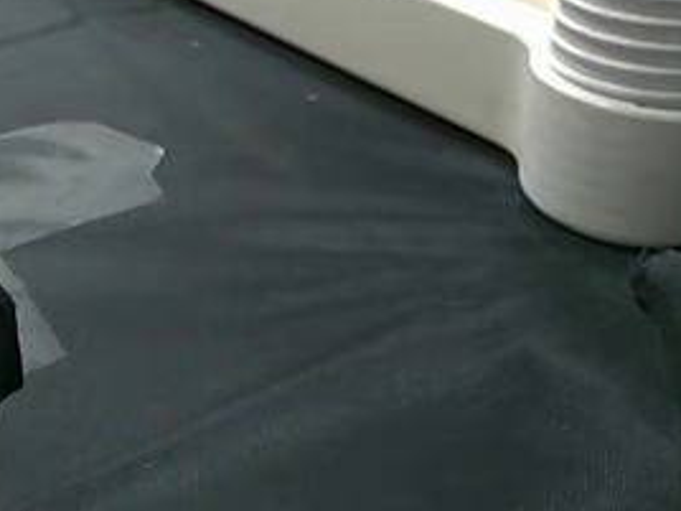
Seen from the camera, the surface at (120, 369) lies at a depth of 19.2 centimeters.
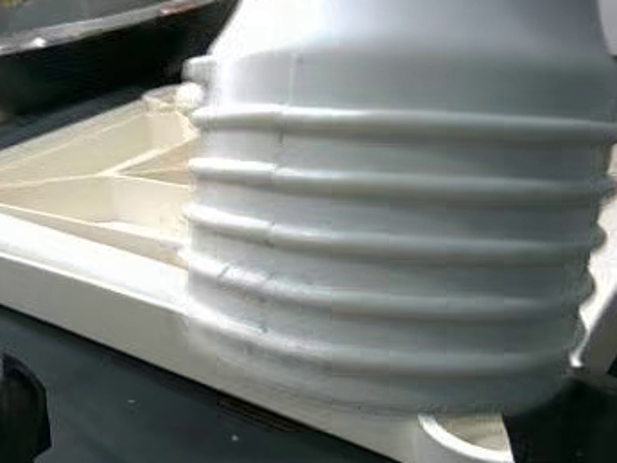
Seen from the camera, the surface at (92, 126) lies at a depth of 59.4 centimeters.
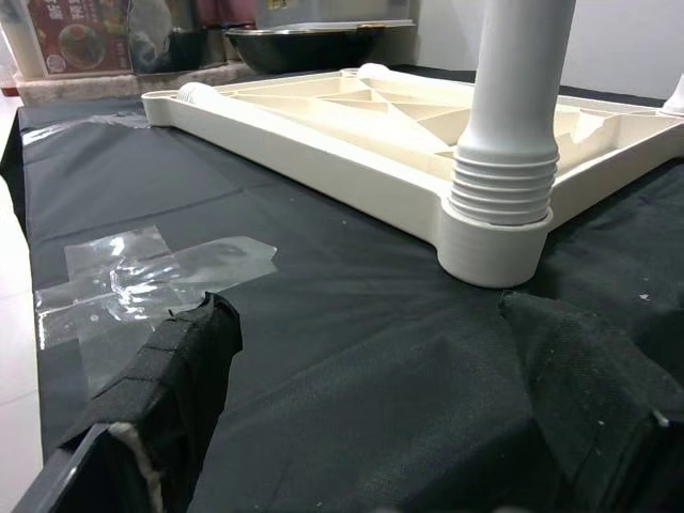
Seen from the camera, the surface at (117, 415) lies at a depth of 6.1 centimeters.
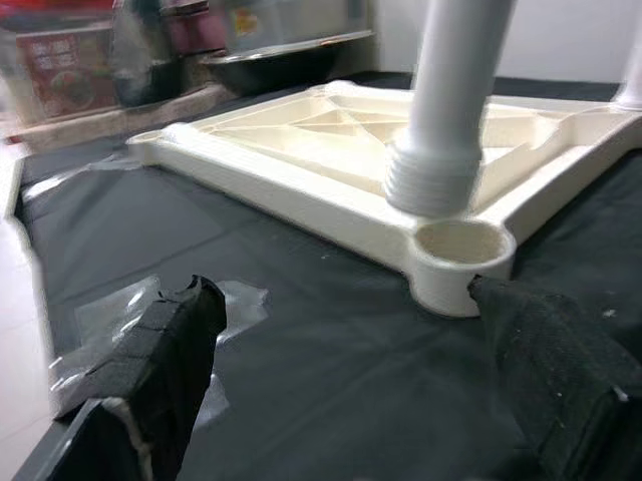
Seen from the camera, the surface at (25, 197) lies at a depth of 47.7 centimeters.
